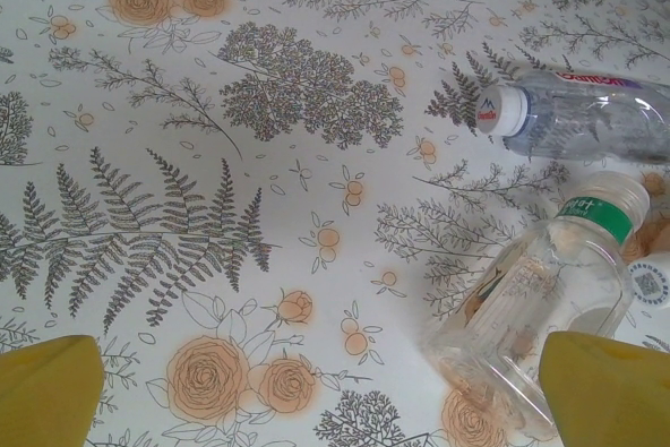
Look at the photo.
1. Which half of the photo could be discarded by mistake without losing the white-capped bottle at (592, 119), right or left? Return JSON.
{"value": "left"}
2. As a diptych made by cutting this image in two, which panel shows the green-capped bottle at (534, 304), right or left? Return JSON.
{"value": "right"}
